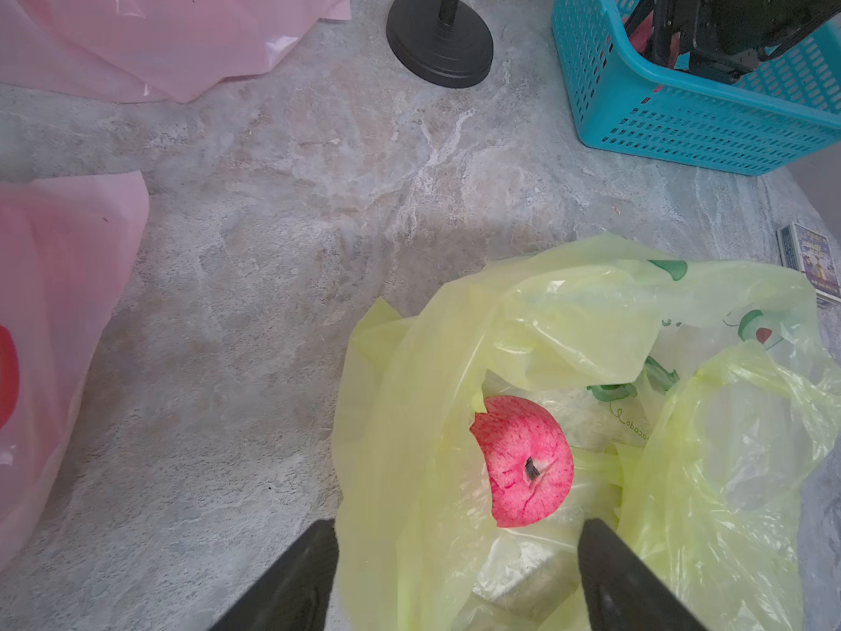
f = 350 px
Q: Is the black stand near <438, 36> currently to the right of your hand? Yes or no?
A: No
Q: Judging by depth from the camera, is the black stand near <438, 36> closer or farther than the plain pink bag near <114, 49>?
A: farther
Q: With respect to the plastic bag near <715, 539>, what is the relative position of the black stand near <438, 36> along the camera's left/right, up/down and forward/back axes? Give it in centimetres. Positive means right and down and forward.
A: [-17.1, -38.5, 14.5]
